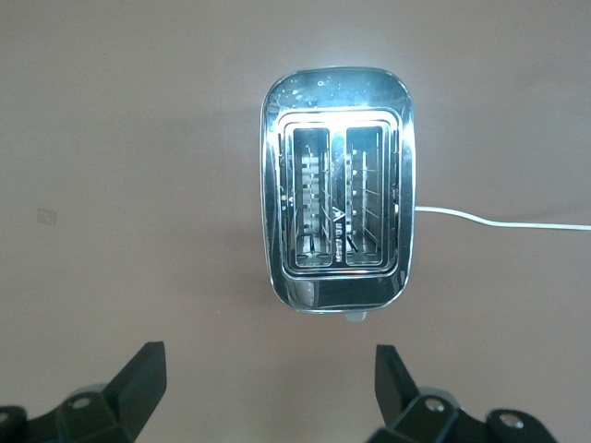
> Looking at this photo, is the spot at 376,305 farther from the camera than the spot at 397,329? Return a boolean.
false
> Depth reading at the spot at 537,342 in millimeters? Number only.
576
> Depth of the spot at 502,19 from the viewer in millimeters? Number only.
497
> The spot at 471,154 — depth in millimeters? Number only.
528
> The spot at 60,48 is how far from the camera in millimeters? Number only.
509
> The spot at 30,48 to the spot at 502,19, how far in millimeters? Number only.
674
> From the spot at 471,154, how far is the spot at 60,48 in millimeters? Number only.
618
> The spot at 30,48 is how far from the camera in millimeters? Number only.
509
